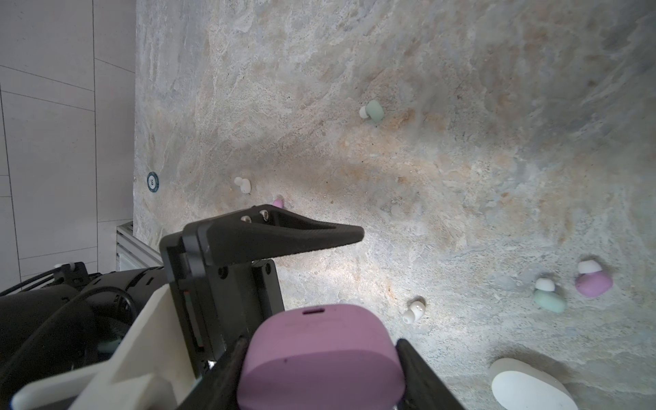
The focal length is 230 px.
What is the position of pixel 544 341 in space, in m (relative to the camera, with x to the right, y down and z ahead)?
(0.212, 0.103, 0.211)

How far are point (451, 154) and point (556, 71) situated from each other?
9.0 cm

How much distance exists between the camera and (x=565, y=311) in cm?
20.2

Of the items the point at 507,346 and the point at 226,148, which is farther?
the point at 226,148

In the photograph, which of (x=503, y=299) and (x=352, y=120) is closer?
(x=503, y=299)

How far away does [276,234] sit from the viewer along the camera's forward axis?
120mm

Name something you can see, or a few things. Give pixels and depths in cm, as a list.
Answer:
- white case (529, 387): 20.1 cm
- lilac charging case (319, 341): 7.8 cm

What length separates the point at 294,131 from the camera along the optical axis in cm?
31.4

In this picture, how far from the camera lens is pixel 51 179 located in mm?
472

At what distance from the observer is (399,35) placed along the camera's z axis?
239 mm

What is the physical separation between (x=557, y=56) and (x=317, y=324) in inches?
10.75

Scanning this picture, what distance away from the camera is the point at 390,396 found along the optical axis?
0.258ft

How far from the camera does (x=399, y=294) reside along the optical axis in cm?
27.1

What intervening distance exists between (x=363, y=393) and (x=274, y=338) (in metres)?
0.035

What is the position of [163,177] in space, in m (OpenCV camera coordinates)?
(-0.314, -0.086, 0.472)

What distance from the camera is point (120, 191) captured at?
1.888ft

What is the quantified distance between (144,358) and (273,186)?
0.270 metres

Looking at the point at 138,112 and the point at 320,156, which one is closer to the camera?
the point at 320,156
